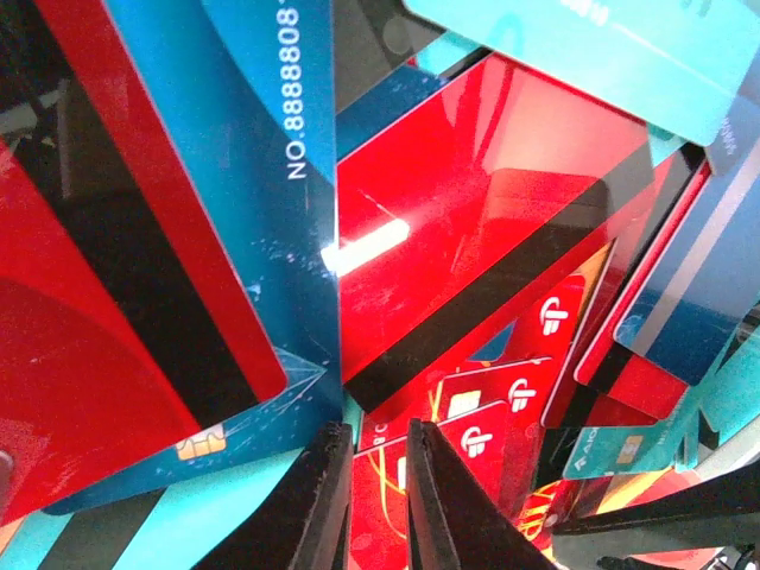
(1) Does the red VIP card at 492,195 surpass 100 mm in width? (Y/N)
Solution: N.
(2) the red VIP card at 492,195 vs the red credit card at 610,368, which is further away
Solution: The red credit card.
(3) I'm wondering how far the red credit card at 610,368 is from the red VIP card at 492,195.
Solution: About 71 mm.
